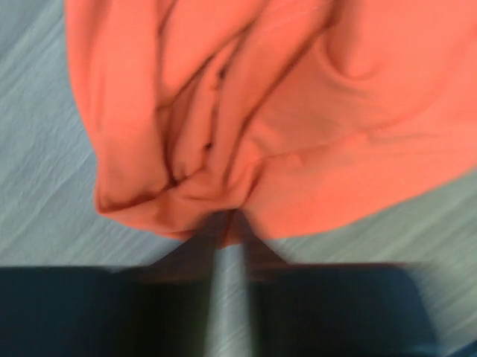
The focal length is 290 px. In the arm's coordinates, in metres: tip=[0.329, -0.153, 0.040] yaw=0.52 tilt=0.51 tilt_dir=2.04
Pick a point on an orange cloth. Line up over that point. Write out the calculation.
Orange cloth: pixel (308, 114)
Spot straight below the gripper: (229, 192)
Gap right in the picture ≈ 0.034 m
Gap up in the picture ≈ 0.051 m
Picture right, in the arm's axes = (cos(yaw), sin(yaw)) = (cos(0.52), sin(0.52)) = (0.868, 0.497)
Picture up, in the arm's axes = (-sin(yaw), cos(yaw)) = (-0.497, 0.868)
Move = gap right × picture right + gap up × picture up = 0.034 × (0.868, 0.497) + 0.051 × (-0.497, 0.868) = (0.004, 0.061) m
Target = tip + move = (0.329, -0.153) + (0.004, 0.061) = (0.333, -0.092) m
Distance to move = √(0.004² + 0.061²) = 0.061 m
Lined up to begin with (within 0.02 m)? 0.061 ≥ 0.02, so no
